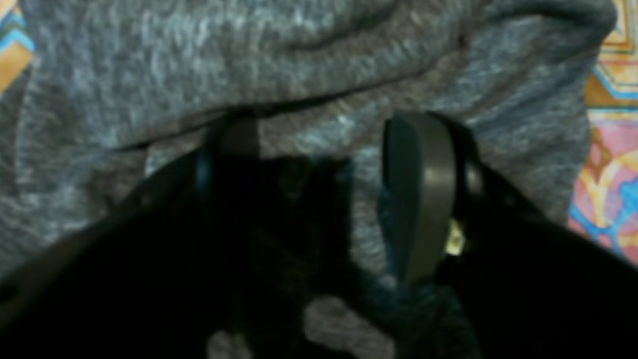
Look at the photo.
A string stretched from the surface at 621,80 to the surface at 336,145 would measure 4.4 in.
The surface at 621,80 is at a depth of 5.5 in.
Comparing how far the surface at 14,24 and the surface at 626,228 are from the camera, the farther is the surface at 626,228.
The real-world distance between the surface at 335,176 and the surface at 613,184 is approximately 4.1 in.
The distance from the camera to the surface at 335,176 comes out to 4.5 in.
